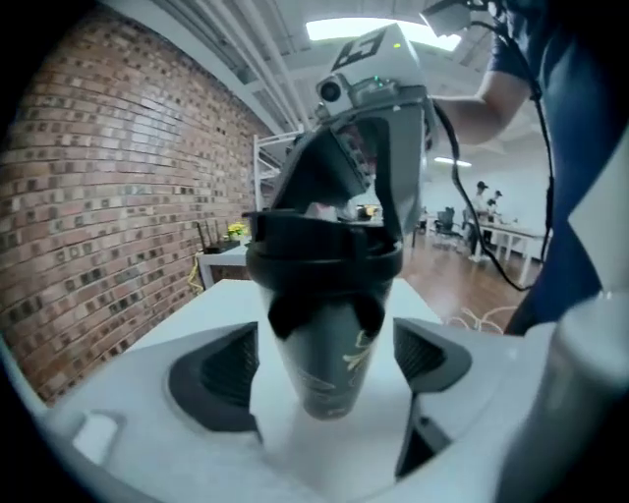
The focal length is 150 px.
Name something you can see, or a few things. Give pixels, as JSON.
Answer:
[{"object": "black lid", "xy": [324, 260]}, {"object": "dark grey travel cup", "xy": [330, 363]}]

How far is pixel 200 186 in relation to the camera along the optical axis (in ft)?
3.031

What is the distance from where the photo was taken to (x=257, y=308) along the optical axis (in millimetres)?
338

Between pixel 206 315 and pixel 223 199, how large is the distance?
1.261 metres

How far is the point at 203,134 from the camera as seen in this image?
2.751ft

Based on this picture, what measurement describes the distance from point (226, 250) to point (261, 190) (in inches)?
48.58

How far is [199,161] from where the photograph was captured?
2.841ft

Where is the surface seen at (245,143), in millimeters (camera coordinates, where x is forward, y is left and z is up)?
(1389, 844, 1238)

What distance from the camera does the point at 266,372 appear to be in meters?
0.178

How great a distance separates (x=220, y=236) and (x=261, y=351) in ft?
4.224

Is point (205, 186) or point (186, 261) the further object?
point (205, 186)

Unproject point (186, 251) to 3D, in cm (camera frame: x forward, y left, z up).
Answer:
(84.3, 93.5, -0.3)

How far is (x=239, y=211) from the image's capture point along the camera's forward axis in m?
1.438

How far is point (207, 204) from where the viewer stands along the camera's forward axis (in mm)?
1025

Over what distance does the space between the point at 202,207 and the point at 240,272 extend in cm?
75.3

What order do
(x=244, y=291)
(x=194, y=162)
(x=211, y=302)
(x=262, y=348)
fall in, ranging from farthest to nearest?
(x=194, y=162)
(x=244, y=291)
(x=211, y=302)
(x=262, y=348)

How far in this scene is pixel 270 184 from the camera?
1.947 m
